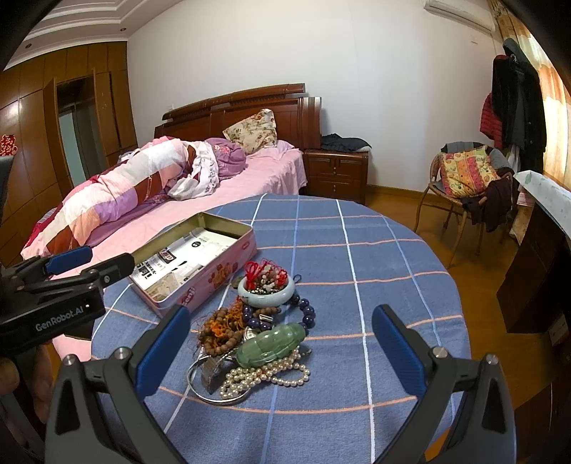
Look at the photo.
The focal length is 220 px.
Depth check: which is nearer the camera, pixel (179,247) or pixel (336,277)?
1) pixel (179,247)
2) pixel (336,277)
2

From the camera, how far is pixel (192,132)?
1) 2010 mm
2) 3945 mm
1

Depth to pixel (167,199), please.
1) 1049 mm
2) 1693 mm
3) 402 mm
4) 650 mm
1

